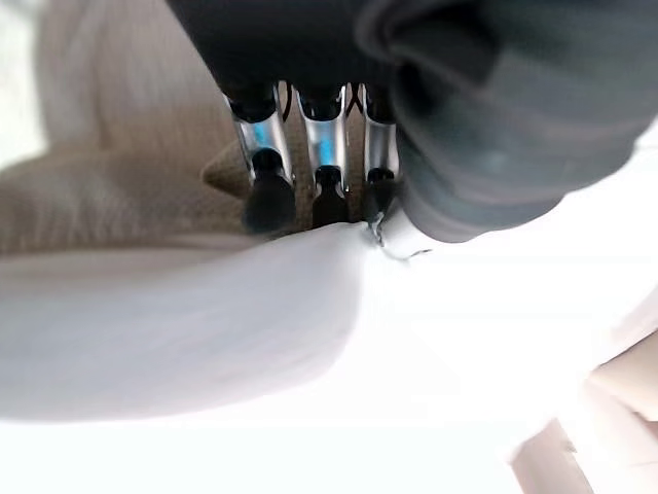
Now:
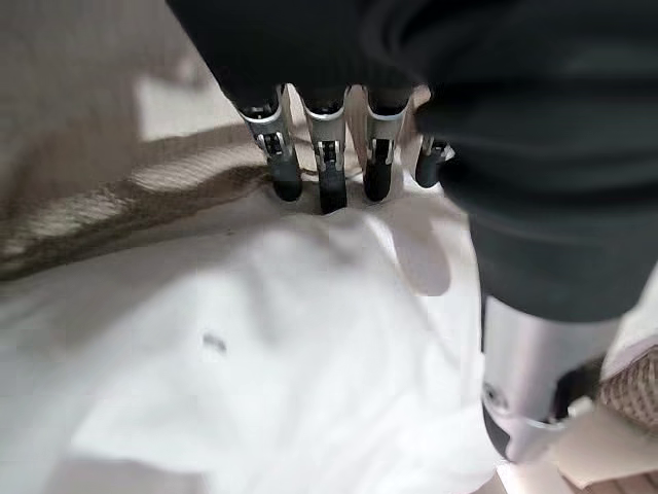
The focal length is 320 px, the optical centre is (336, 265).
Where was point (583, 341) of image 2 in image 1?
moved
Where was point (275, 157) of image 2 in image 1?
moved
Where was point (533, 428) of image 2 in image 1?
moved
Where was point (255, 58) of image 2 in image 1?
on the gripper
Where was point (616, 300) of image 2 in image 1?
on the gripper
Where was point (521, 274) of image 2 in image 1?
on the gripper
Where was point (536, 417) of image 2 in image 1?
moved
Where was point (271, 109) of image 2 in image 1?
on the gripper
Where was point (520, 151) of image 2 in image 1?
on the gripper
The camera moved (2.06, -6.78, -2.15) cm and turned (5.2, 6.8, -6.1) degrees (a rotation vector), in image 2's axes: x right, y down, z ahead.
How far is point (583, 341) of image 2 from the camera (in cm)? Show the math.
Same point in image 1: it moved, so can't triangulate
Depth ≈ 7.0 cm
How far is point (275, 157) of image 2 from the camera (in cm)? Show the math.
Same point in image 1: it moved, so can't triangulate
Depth ≈ 12.7 cm
